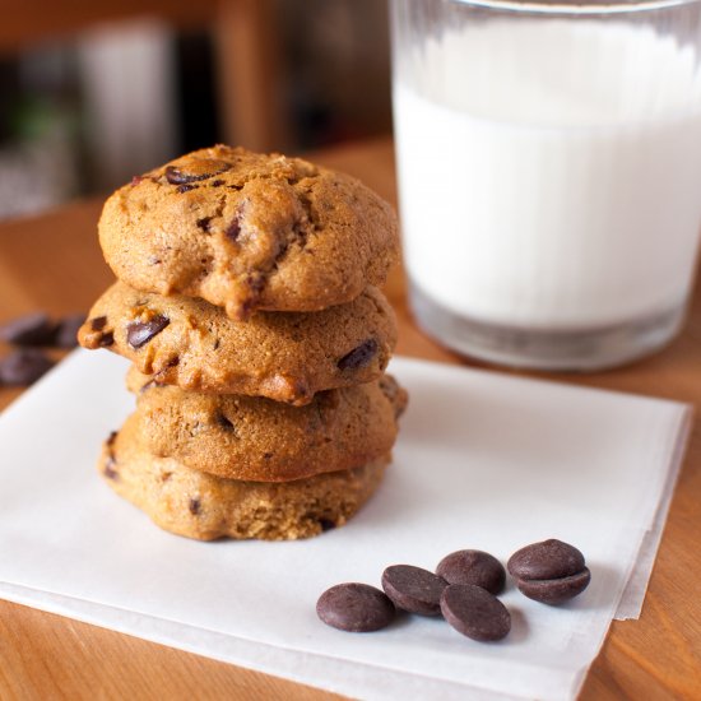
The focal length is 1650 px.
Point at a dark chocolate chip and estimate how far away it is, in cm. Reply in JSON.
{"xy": [546, 561], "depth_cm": 31.8}
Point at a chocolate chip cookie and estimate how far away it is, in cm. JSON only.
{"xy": [244, 344], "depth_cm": 31.5}
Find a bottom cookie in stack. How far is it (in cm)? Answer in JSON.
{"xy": [252, 498], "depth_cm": 33.5}
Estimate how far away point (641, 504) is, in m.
0.345
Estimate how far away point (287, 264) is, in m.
0.307
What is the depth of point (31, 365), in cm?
40.1
